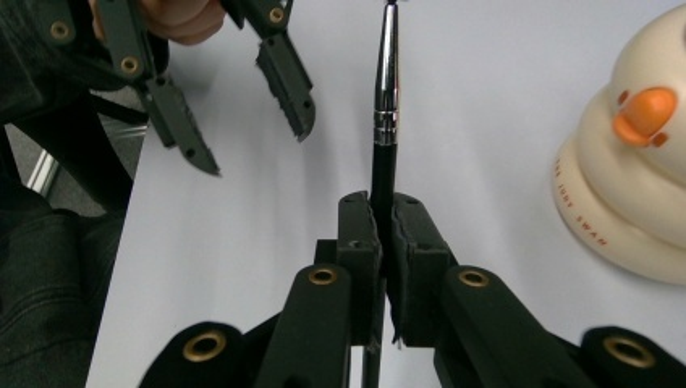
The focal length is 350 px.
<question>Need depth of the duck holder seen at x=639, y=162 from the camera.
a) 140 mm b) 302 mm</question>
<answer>a) 140 mm</answer>
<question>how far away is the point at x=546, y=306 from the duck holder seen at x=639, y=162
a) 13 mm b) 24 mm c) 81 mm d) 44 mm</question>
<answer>c) 81 mm</answer>
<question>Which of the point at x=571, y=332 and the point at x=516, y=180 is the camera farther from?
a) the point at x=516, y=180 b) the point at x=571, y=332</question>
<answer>a) the point at x=516, y=180</answer>
